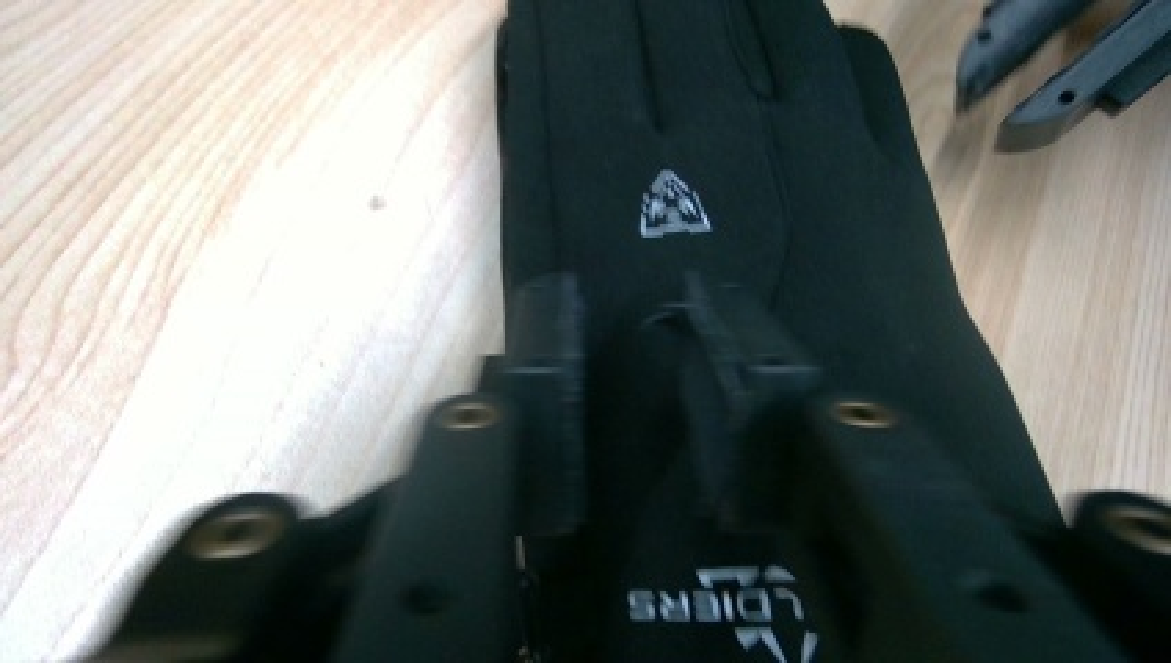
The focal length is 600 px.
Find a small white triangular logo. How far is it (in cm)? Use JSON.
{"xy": [675, 208], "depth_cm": 12.9}
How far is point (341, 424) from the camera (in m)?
0.12
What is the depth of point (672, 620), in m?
0.09
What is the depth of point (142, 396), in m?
0.12
